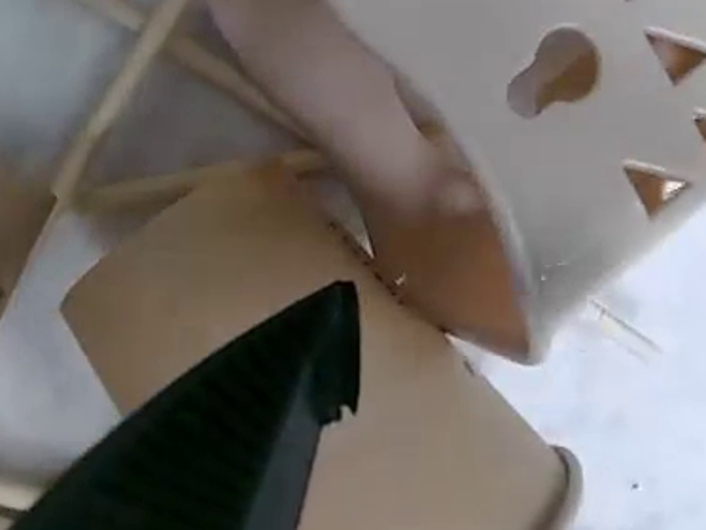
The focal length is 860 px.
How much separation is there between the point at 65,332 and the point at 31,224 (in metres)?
0.027

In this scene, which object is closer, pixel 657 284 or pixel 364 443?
pixel 364 443

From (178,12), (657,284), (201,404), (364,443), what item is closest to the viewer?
(201,404)

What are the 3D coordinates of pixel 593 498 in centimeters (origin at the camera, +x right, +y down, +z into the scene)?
(6.6, 6.4, 24.2)

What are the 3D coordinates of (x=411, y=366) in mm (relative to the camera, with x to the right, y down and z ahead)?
(11, 19, 168)

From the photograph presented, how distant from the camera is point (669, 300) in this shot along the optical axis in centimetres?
24.3

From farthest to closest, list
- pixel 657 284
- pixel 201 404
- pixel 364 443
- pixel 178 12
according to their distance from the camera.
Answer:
pixel 657 284, pixel 178 12, pixel 364 443, pixel 201 404

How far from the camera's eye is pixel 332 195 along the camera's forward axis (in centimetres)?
21.6

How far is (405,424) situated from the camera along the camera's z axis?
16.0 centimetres

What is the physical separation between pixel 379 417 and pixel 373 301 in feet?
0.087

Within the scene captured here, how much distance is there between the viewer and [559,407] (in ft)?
0.782

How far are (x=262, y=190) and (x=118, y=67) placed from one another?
0.048 meters

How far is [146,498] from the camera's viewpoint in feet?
0.301

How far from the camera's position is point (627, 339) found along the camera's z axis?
24.1cm

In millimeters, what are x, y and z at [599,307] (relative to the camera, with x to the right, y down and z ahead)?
(68, 12, 239)

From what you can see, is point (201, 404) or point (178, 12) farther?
point (178, 12)

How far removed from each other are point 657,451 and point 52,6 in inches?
7.81

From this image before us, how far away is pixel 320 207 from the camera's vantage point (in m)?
0.216

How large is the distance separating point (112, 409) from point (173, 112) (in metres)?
0.072

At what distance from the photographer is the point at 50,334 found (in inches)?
8.11

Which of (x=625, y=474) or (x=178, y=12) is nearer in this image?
(x=178, y=12)

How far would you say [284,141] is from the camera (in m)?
0.214

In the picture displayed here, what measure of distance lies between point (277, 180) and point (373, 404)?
2.44 inches
